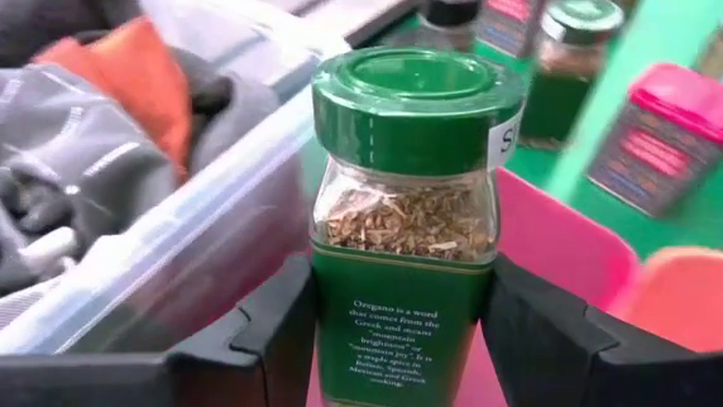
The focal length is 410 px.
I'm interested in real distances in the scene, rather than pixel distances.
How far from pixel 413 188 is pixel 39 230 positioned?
144 millimetres

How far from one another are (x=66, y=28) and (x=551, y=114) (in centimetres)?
31.2

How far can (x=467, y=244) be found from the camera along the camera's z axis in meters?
0.085

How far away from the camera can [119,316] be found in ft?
0.463

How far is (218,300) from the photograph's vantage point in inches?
7.50

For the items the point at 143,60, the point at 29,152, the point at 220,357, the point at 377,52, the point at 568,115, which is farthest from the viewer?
the point at 568,115

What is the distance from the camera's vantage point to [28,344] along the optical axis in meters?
0.103

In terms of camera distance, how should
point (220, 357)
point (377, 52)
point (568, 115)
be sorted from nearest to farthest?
1. point (220, 357)
2. point (377, 52)
3. point (568, 115)

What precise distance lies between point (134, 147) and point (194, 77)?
8.8 centimetres

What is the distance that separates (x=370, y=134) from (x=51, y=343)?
3.99 inches

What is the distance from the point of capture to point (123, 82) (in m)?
0.179

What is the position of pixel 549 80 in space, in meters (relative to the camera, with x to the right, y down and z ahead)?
(0.129, -0.085, 0.281)

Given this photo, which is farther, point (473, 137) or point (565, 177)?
point (565, 177)

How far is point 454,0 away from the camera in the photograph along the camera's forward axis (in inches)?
11.13

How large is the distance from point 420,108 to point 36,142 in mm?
158

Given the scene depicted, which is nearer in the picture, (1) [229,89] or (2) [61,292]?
(2) [61,292]

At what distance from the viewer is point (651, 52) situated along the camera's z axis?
0.410 metres

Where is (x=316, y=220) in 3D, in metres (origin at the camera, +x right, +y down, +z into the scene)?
(-0.010, 0.004, 0.089)

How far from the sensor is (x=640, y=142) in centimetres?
26.6

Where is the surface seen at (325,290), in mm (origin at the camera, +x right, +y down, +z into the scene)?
(-8, 20, 93)

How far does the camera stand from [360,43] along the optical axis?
1.398ft

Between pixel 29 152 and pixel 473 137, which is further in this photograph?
pixel 29 152

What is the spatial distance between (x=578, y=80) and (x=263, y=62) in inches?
8.22
